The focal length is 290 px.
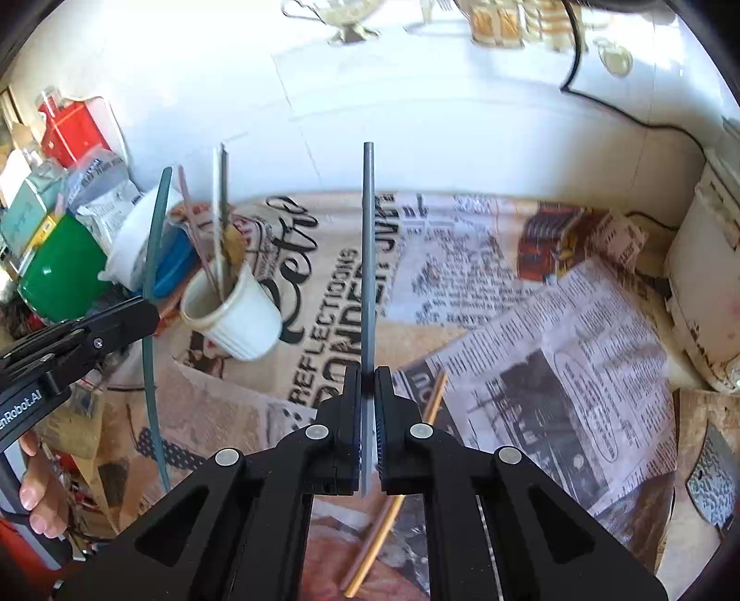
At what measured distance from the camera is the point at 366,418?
121 mm

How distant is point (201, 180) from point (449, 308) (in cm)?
44.8

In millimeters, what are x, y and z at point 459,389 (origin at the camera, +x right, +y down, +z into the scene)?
(91, 79, 247)

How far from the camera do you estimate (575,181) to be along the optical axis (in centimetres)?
25.8

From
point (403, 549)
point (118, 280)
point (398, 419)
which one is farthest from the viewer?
point (118, 280)

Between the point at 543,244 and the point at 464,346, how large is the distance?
0.188m

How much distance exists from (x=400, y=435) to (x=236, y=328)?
0.766 ft

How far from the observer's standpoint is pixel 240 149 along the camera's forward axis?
1.136 ft

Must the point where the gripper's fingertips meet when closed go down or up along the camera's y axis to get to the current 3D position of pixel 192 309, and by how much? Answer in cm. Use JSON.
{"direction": "up", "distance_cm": 3.1}

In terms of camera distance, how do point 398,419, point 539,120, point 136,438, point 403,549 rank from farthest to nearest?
1. point 136,438
2. point 539,120
3. point 403,549
4. point 398,419

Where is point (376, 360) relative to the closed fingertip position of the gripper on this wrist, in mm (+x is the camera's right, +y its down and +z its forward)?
(13, 19, 154)

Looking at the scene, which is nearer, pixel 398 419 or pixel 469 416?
pixel 398 419

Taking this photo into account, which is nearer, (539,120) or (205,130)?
(539,120)

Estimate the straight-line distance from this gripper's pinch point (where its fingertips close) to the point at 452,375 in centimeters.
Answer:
15.6

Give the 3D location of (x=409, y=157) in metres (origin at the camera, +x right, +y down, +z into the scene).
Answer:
(0.058, -0.180, 0.313)

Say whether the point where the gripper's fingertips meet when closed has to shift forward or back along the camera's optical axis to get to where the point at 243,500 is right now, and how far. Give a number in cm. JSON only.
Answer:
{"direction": "back", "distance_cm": 7.0}

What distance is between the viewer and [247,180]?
0.394 m

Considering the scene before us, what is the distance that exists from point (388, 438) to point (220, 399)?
289 mm

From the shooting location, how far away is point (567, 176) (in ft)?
0.844

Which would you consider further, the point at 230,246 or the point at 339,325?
the point at 339,325

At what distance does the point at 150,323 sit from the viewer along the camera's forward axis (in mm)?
119

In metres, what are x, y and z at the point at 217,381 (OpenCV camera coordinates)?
(-0.179, 0.094, 0.312)

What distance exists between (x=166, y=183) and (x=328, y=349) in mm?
228

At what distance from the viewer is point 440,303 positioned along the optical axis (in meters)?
0.304

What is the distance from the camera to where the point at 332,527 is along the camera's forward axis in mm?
197

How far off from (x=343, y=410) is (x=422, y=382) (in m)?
0.186

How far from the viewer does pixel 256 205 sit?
0.395m
